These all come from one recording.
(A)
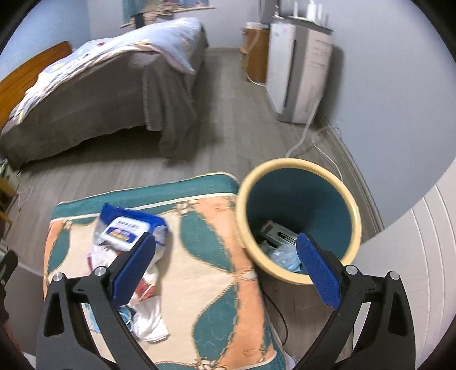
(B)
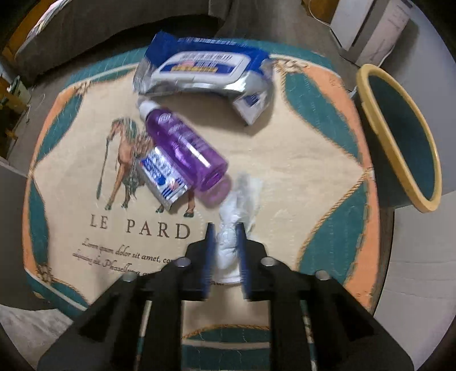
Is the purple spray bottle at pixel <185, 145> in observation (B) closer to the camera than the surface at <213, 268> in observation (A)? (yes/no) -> yes
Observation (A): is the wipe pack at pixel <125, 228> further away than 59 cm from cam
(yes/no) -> no
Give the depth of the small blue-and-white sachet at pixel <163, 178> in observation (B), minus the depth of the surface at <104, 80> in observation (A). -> -35.3 cm
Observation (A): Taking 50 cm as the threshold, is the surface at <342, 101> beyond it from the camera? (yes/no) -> yes
